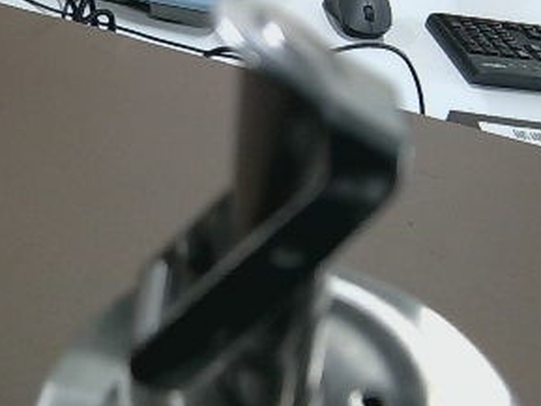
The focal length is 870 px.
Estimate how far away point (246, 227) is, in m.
0.15
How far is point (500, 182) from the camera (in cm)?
57.0
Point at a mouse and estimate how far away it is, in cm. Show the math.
Pixel: (354, 2)
Endpoints: (324, 9), (390, 9)
Size in pixels = 390 − 324 = 66 px
Actual size ≈ 7.3 cm
Distance from the camera = focal length × actual size / size in pixels = 870 × 7.3 / 66 = 96.2 cm
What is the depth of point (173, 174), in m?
0.51
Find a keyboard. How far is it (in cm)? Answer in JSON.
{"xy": [495, 53], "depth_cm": 94.3}
